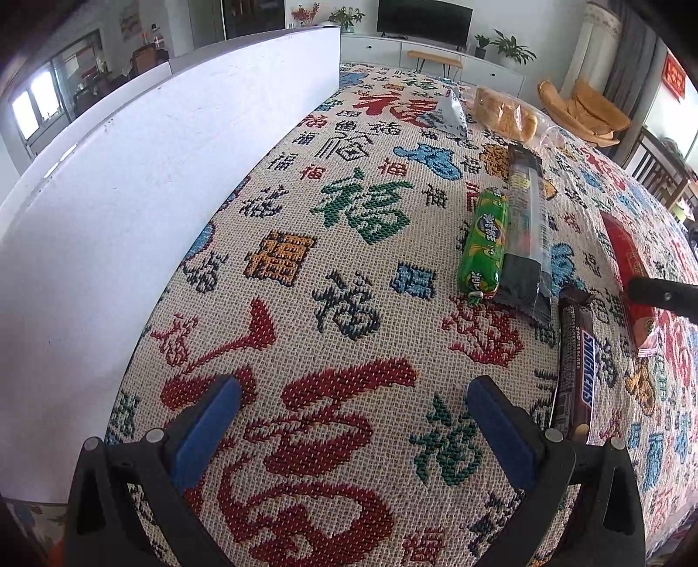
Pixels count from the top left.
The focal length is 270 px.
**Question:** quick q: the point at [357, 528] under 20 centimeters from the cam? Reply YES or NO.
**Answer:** YES

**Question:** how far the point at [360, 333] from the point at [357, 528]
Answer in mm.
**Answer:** 91 millimeters

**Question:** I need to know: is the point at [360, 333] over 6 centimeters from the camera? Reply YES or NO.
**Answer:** YES

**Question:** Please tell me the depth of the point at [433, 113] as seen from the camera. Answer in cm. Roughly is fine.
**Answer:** 23 centimeters

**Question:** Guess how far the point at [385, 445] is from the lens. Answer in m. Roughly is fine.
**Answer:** 0.10 meters

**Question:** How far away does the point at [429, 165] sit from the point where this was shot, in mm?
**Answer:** 195 millimeters

